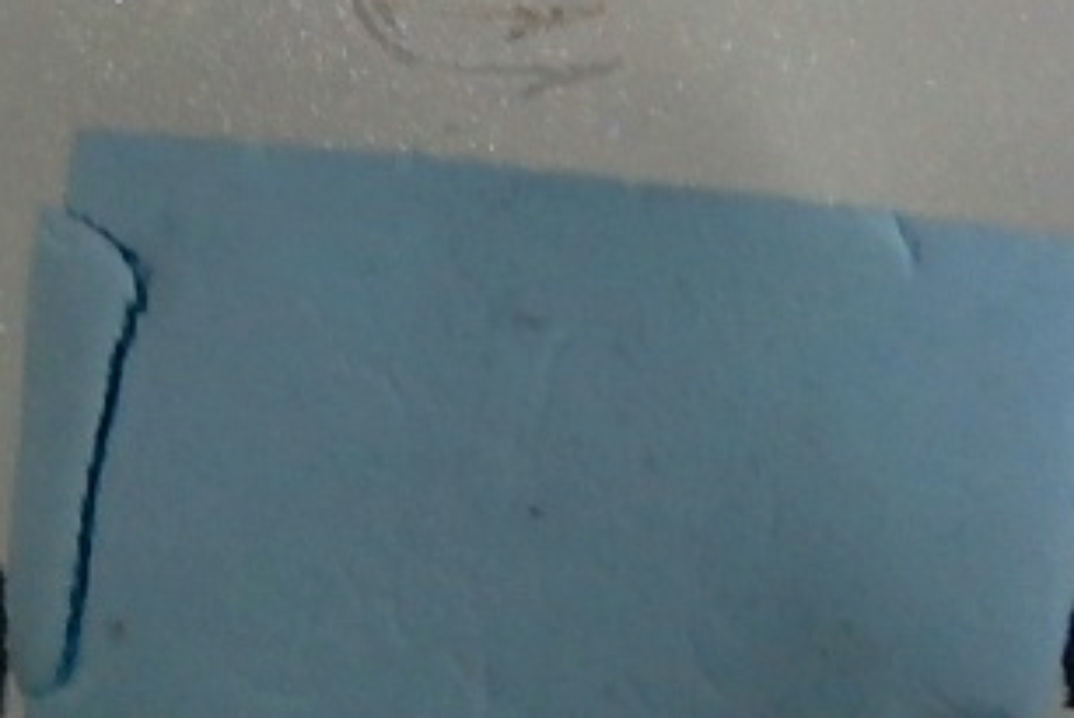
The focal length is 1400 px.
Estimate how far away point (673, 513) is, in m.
0.08
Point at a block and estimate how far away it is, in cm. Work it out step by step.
Location: (537, 646)
Endpoints: (8, 614), (1054, 689)
Size in the image = √((1054 − 8)² + (689 − 614)²) = 1049 px
Real size ≈ 5.9 cm
Depth = focal length × real size / size in the image = 1400 × 5.9 / 1049 = 7.9 cm
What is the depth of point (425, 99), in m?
0.15
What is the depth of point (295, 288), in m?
0.08
